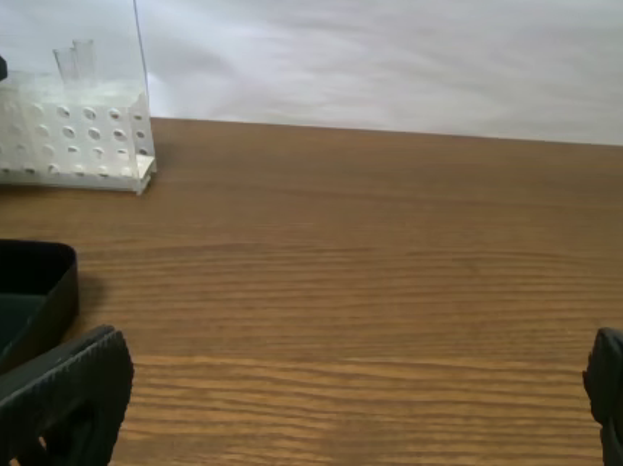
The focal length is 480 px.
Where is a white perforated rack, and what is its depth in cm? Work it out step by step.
Location: (35, 138)
Edge pixels: (32, 183), (37, 84)
Size in pixels = √((37 - 32)² + (183 - 84)²) = 99 px
Actual size ≈ 9.3 cm
Depth = focal length × actual size / size in pixels = 480 × 9.3 / 99 = 45.1 cm
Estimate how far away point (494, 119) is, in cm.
64.7
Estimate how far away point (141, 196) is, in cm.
45.6
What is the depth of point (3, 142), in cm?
42.3
